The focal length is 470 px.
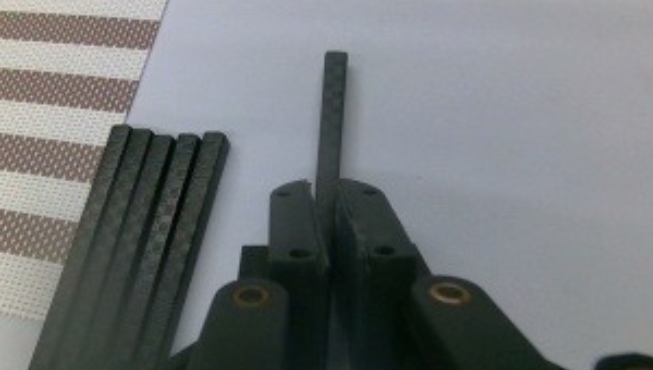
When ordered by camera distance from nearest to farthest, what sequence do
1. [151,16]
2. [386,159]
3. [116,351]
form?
1. [116,351]
2. [386,159]
3. [151,16]

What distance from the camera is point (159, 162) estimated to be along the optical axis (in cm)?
12.0

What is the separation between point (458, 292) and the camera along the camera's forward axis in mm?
71

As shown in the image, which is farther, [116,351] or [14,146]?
[14,146]

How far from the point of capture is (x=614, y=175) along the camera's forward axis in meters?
0.119

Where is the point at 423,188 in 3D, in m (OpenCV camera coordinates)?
(0.024, 0.001, 0.120)

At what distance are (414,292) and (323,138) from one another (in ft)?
0.204

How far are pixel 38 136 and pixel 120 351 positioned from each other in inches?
2.78

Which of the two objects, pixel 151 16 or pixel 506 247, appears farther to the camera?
pixel 151 16

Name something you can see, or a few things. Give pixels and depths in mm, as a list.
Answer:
- single black chopstick (329,116): 127 mm

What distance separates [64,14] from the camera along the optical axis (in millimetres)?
149

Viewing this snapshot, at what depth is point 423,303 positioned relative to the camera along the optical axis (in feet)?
0.223

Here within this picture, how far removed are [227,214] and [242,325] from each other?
61 millimetres

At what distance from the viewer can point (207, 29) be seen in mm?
143

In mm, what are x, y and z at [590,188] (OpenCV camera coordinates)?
(62, 1, 118)

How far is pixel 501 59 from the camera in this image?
0.133 meters

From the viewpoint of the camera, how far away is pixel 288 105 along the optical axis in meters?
0.131
